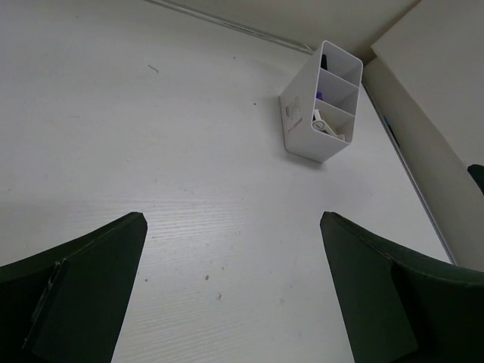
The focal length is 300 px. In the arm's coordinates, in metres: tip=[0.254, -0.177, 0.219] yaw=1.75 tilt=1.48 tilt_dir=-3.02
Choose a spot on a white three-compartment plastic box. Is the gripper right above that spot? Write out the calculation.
White three-compartment plastic box: pixel (335, 83)
Where the gripper would land: (140, 299)
Error right in the image ≈ 0.243 m
Error up in the image ≈ 0.362 m
Image right, in the arm's axes = (cos(yaw), sin(yaw)) = (cos(1.75), sin(1.75)) = (-0.178, 0.984)
Image up, in the arm's axes = (-sin(yaw), cos(yaw)) = (-0.984, -0.178)
Move = error right × image right + error up × image up = 0.243 × (-0.178, 0.984) + 0.362 × (-0.984, -0.178) = (-0.399, 0.175) m
Target = tip + move = (0.254, -0.177) + (-0.399, 0.175) = (-0.145, -0.002) m
Length of the move = √((-0.399)² + 0.175²) = 0.436 m
Lined up (within 0.02 m)? 0.436 ≥ 0.02, so no
